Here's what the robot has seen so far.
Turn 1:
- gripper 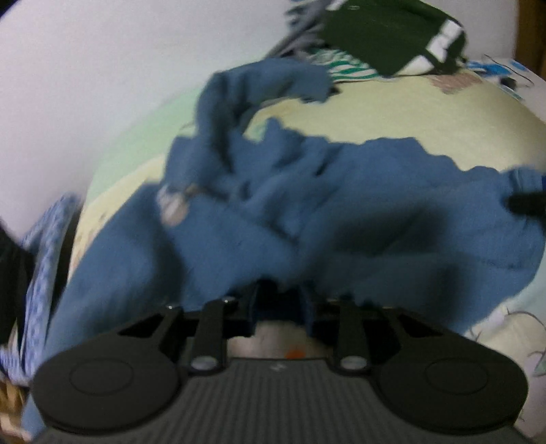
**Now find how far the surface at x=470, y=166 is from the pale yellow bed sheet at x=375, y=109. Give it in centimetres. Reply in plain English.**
The distance from the pale yellow bed sheet at x=375, y=109 to the surface at x=470, y=166 is 14.5 cm.

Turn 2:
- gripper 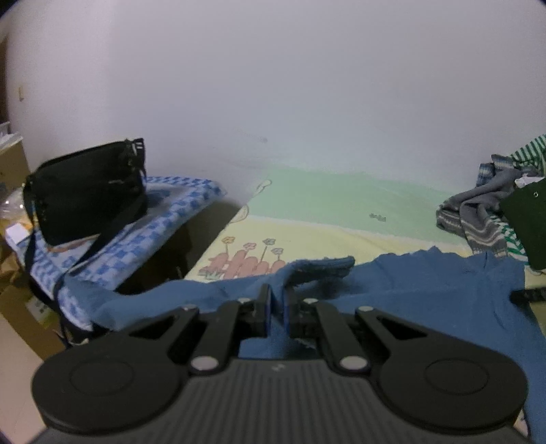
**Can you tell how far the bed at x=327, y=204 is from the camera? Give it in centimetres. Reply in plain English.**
The z-distance from the camera to the bed at x=327, y=204 is 47.7 cm.

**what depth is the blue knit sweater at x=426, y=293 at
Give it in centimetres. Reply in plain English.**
The depth of the blue knit sweater at x=426, y=293 is 27.1 cm.

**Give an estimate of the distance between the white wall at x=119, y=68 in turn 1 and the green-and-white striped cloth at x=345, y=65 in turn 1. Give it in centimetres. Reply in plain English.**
The white wall at x=119, y=68 in turn 1 and the green-and-white striped cloth at x=345, y=65 in turn 1 sit about 46.4 cm from each other.

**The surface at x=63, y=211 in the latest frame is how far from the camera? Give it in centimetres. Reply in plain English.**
The picture puts the surface at x=63, y=211 in the latest frame at a depth of 34.8 cm.

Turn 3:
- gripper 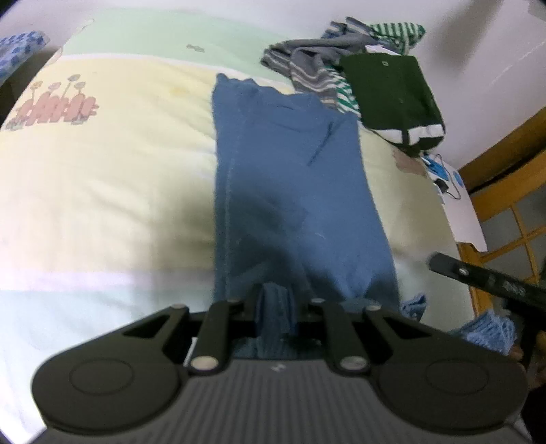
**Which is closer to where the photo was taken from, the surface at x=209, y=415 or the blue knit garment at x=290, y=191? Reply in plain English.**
Out of the surface at x=209, y=415 and the blue knit garment at x=290, y=191, closest to the camera is the surface at x=209, y=415.

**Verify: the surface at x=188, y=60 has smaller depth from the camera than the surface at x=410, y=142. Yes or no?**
yes

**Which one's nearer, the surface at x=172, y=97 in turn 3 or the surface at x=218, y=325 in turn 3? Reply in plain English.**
Of the surface at x=172, y=97 in turn 3 and the surface at x=218, y=325 in turn 3, the lower depth value goes to the surface at x=218, y=325 in turn 3.

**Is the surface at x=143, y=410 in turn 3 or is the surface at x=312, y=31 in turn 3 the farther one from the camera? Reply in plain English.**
Comparing the surface at x=312, y=31 in turn 3 and the surface at x=143, y=410 in turn 3, the more distant object is the surface at x=312, y=31 in turn 3.

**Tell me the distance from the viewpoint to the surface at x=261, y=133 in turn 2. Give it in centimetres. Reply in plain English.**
The surface at x=261, y=133 in turn 2 sits 59.4 cm from the camera.

